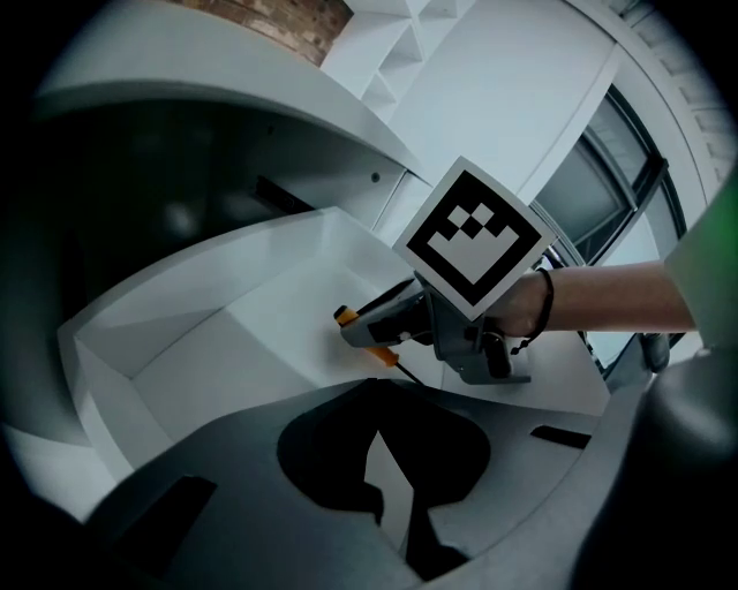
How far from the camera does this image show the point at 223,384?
0.373 feet

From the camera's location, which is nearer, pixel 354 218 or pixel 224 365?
pixel 224 365

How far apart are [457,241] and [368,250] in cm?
19.7

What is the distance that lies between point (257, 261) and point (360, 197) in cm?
18.6

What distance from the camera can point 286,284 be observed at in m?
0.220

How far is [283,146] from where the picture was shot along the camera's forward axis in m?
0.255

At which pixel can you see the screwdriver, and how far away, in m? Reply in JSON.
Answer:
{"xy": [346, 316], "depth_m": 0.181}

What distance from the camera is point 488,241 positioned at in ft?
0.272

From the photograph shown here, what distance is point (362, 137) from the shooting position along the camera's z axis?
0.074 m

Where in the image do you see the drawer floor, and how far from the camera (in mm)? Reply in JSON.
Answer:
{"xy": [231, 323], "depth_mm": 151}

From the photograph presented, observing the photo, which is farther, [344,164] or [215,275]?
[344,164]

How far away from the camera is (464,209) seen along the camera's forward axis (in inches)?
3.34

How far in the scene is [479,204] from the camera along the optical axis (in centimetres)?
8.0

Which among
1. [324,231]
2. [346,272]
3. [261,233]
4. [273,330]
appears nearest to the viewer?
[261,233]

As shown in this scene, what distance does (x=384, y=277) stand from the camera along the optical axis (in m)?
0.290

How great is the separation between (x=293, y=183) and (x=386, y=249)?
0.764 ft

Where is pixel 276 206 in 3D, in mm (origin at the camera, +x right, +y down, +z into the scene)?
(-209, -189, 326)

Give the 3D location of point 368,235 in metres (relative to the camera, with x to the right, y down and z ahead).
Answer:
(-0.007, -0.091, 0.263)

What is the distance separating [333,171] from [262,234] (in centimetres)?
18.6
